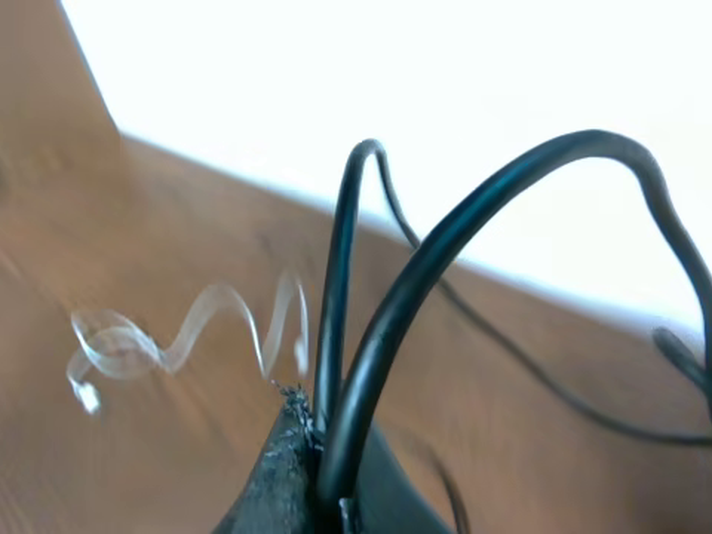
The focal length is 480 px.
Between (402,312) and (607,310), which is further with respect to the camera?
(607,310)

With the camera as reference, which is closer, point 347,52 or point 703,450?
point 703,450

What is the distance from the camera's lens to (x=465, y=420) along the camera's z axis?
1.520 feet

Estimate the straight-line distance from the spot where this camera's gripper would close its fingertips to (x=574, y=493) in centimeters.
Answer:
40.1

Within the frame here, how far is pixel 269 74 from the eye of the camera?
2.040ft

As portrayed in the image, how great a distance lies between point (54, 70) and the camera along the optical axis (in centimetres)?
82.2

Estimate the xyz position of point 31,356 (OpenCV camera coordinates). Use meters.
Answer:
(-0.387, 0.107, 0.538)

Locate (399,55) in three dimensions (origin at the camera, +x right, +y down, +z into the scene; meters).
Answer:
(0.044, -0.219, 0.502)

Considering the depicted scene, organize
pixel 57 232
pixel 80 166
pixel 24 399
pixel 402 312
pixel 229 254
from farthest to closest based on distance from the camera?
pixel 80 166, pixel 57 232, pixel 229 254, pixel 24 399, pixel 402 312

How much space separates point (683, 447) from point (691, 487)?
0.112 ft

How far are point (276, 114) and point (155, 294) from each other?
295mm

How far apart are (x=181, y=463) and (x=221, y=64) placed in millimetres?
522

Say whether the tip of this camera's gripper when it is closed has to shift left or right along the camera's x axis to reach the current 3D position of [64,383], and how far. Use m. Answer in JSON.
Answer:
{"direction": "left", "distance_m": 0.317}

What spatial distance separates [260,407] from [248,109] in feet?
1.41

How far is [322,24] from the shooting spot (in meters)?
0.53

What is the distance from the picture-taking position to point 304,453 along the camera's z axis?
7.5 cm

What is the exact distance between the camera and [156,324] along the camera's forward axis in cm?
56.4

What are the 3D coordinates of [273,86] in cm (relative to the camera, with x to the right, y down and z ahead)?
(-11.1, -24.0, 63.2)

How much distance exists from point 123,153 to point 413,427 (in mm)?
722

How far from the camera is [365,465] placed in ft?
0.23

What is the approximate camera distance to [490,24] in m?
0.43

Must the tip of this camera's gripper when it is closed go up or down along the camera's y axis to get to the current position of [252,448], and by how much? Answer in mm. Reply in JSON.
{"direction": "down", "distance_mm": 138}

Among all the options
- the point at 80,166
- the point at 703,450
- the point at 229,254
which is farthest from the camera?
the point at 80,166

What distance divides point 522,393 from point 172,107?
69.2cm

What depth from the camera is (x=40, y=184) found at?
80.0 centimetres

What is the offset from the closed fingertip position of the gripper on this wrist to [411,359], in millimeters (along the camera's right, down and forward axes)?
(66, 63, 418)

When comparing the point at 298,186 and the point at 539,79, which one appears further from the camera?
the point at 298,186
